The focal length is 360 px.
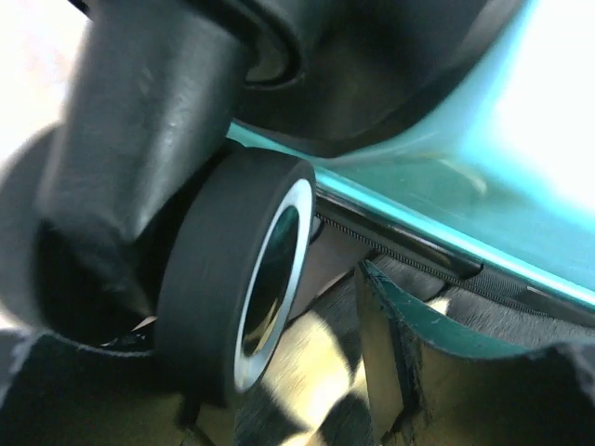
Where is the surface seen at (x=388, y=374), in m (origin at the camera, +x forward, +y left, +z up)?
(0.091, -0.022, -0.038)

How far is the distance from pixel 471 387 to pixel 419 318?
0.038 metres

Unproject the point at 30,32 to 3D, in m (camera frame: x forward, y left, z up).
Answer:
(0.214, 0.162, 0.114)

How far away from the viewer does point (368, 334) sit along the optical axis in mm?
120

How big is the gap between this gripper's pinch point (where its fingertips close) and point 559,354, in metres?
0.117

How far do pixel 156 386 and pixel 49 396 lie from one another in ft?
0.065

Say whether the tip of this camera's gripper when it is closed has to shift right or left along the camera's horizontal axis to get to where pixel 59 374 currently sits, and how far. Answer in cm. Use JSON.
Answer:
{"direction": "left", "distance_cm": 2.7}

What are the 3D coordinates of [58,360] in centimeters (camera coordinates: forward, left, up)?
(3.9, 2.6, -1.5)

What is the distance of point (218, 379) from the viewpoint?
0.230 ft

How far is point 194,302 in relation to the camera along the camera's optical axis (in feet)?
0.220

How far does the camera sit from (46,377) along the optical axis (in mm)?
37

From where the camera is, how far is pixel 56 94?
221mm

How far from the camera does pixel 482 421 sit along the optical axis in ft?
0.166

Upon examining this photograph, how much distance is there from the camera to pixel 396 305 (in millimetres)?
97

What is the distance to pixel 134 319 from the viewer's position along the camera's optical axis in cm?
8.7

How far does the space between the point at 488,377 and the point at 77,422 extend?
0.051m

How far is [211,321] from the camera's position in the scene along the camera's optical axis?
2.61 inches

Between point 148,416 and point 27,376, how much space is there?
30 millimetres

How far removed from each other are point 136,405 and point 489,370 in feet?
0.170
